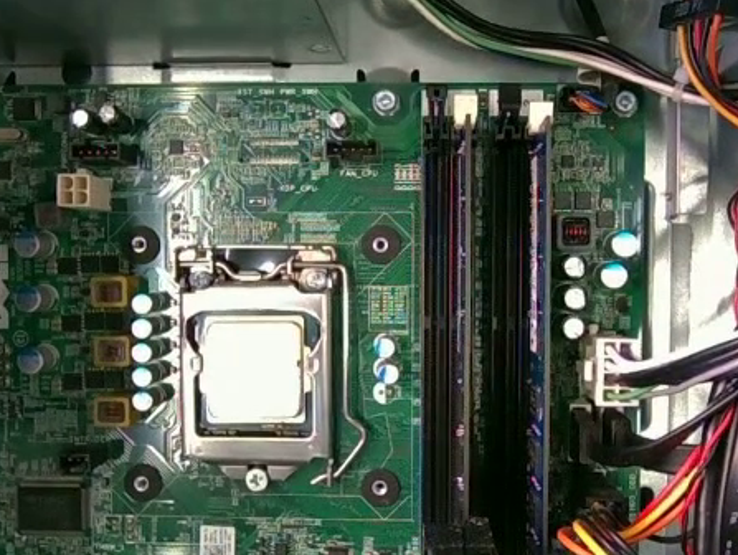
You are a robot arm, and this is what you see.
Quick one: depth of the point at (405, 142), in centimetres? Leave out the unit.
20.0
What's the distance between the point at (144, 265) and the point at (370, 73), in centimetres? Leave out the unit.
9.3
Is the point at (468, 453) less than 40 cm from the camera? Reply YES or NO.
YES
